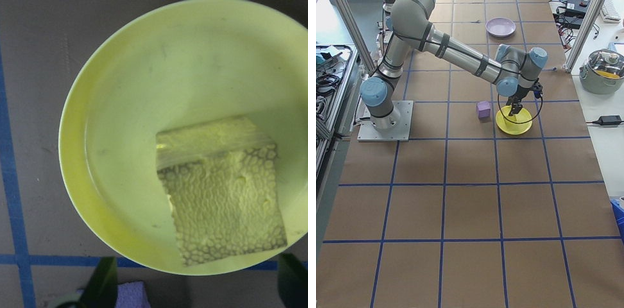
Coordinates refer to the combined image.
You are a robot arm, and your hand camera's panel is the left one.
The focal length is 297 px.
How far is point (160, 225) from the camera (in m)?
0.223
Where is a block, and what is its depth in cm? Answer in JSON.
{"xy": [223, 200], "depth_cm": 15.3}
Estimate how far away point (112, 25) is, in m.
0.173
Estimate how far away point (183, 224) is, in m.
0.156
